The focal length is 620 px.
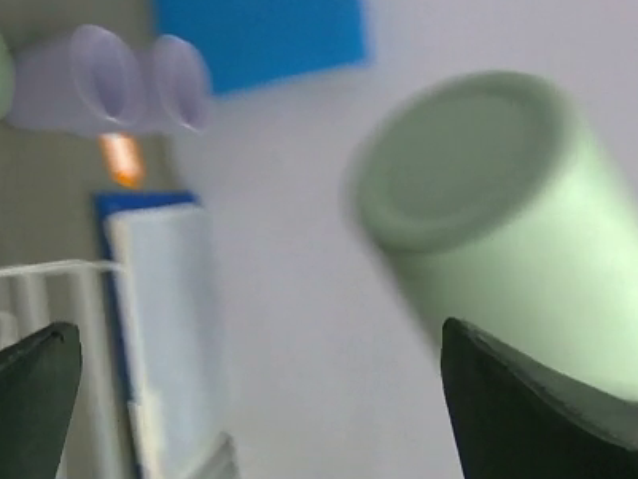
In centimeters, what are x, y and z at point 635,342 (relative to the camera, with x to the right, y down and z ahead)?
(8.8, 2.9, 18.2)

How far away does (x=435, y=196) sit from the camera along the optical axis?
181 millimetres

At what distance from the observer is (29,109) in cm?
50.2

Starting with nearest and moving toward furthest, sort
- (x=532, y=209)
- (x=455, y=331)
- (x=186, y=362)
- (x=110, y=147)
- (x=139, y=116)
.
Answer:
(x=455, y=331) → (x=532, y=209) → (x=139, y=116) → (x=110, y=147) → (x=186, y=362)

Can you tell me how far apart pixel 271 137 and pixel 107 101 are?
1.055ft

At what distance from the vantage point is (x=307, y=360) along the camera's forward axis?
84.7 centimetres

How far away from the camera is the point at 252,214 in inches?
33.46

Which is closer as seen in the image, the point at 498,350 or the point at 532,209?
the point at 498,350

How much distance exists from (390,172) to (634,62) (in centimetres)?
62.6

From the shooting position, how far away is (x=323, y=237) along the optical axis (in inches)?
32.49

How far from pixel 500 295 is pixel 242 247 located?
703 millimetres

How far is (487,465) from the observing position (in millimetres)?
119

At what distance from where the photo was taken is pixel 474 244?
16.6cm

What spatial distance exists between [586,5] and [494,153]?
636mm

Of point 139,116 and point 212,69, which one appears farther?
point 212,69

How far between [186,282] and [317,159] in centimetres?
23.3

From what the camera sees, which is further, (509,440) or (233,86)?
(233,86)

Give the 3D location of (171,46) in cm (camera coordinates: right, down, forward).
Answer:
(-14.0, -18.2, 58.1)

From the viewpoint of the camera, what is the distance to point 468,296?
6.94 inches

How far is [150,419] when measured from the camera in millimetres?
665

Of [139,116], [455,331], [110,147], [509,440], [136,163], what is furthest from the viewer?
[136,163]

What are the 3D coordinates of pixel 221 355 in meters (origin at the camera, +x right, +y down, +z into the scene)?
(-0.140, 0.167, 0.880)

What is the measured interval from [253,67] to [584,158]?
673 millimetres
